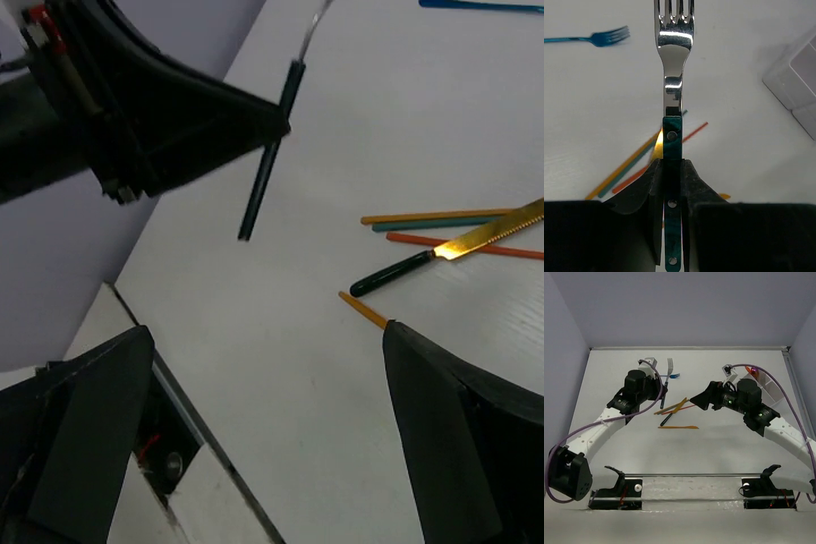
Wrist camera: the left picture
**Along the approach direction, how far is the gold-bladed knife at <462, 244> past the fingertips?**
16.6 cm or so.

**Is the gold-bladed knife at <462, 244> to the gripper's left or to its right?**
Looks like right.

